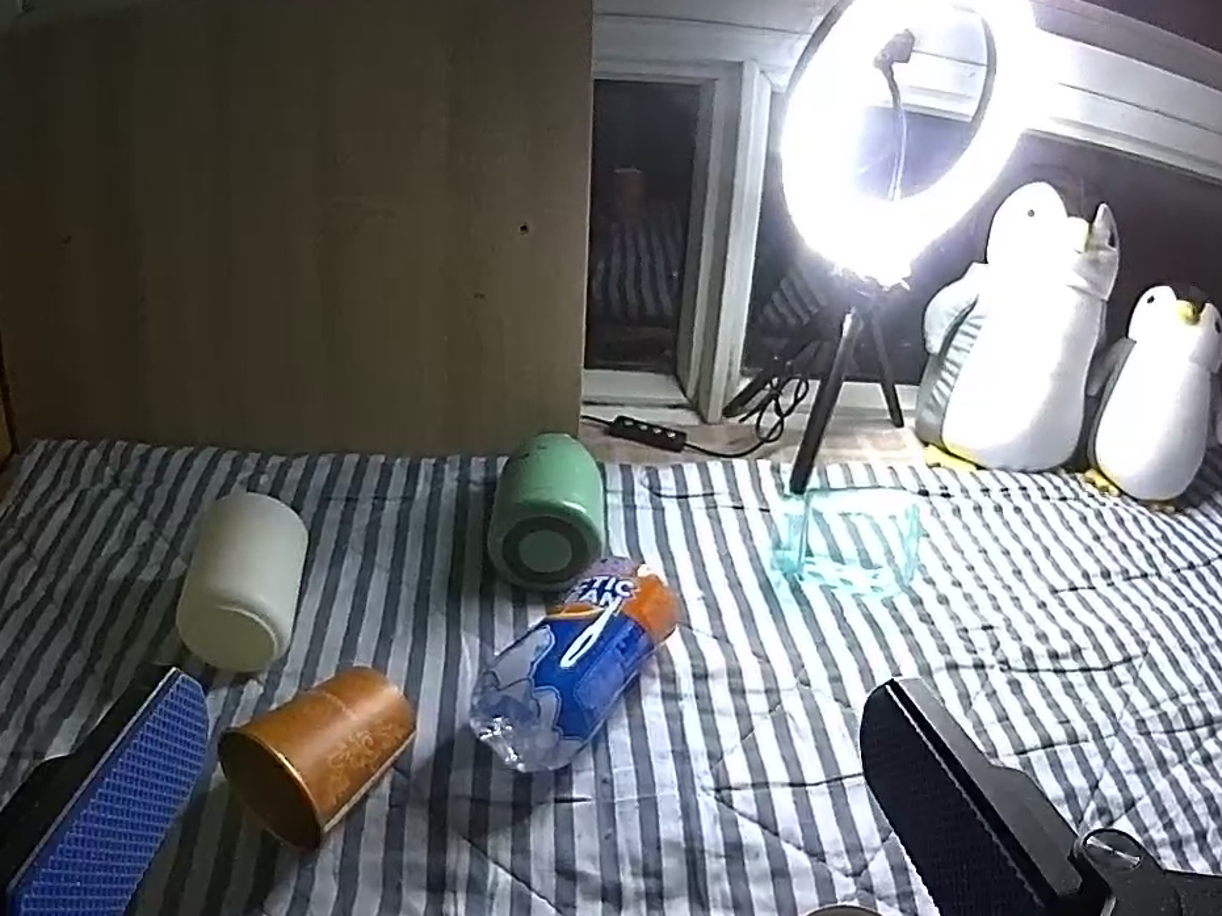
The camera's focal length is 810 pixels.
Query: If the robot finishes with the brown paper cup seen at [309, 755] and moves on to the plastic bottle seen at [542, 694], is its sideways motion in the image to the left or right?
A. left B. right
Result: B. right
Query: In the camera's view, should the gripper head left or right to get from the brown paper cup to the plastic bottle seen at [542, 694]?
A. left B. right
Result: B. right
